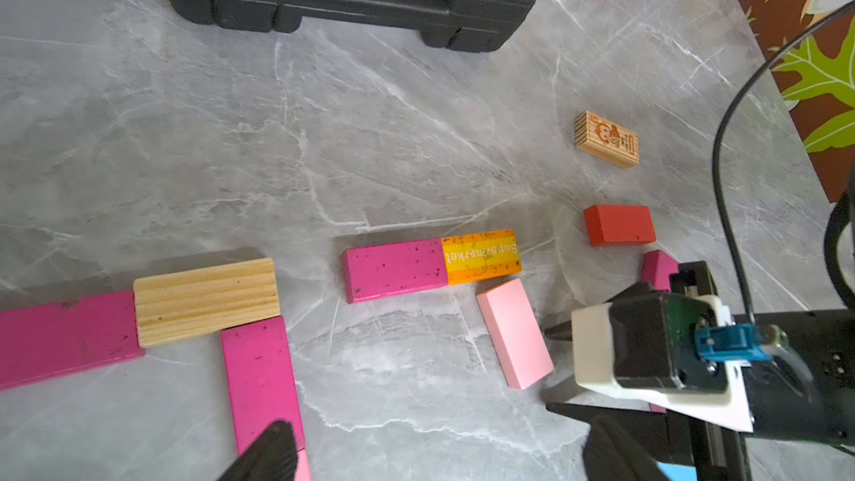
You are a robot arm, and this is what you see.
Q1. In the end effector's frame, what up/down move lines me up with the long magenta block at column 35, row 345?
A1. Down 2.8cm

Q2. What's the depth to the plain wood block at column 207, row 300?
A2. Roughly 19.0cm

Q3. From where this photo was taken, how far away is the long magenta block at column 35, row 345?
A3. Roughly 16.1cm

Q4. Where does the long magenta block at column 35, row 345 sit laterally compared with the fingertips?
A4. Left 16.4cm

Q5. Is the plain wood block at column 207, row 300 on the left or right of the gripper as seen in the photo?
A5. Left

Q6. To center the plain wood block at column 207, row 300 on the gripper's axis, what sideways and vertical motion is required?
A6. Left 11.1cm, down 3.1cm

